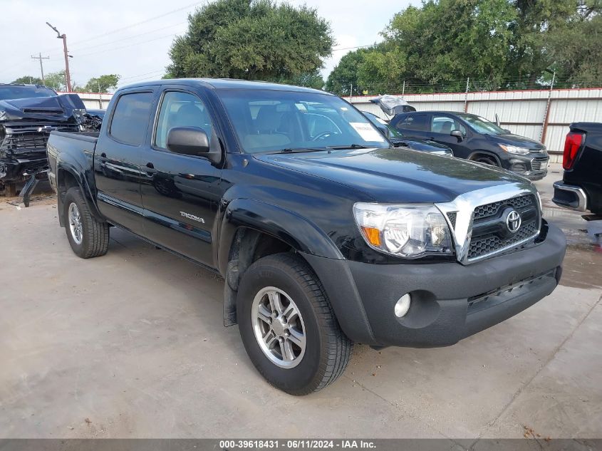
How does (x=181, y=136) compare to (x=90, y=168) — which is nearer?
(x=181, y=136)

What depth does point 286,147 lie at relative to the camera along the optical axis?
3223mm

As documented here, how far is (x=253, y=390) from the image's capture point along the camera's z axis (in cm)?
277

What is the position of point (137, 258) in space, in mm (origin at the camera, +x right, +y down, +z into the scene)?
(-1853, 380, 5223)

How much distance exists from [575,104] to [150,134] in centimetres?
1767

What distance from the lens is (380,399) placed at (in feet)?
8.90

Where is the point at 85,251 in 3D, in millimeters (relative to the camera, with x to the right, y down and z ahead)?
(-2359, 289, 5043)

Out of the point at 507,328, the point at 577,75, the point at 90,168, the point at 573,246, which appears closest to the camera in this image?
the point at 507,328

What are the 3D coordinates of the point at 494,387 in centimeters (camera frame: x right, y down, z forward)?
(120, 100, 284)

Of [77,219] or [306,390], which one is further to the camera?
[77,219]

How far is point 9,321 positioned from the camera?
3.64 m

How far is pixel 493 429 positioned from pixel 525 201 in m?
1.32

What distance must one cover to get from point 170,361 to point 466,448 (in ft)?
6.21

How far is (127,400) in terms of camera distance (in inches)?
105

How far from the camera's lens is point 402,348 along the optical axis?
3.28m

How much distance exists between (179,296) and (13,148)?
224 inches

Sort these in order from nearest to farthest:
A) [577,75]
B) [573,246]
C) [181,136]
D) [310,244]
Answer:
[310,244]
[181,136]
[573,246]
[577,75]

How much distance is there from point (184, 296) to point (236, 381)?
4.92 feet

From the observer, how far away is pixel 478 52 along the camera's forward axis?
103 ft

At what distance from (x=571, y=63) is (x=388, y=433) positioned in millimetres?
32852

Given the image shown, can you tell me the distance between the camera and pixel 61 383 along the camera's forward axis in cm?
282

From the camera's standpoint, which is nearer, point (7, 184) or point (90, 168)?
point (90, 168)

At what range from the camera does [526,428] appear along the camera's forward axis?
2471 millimetres
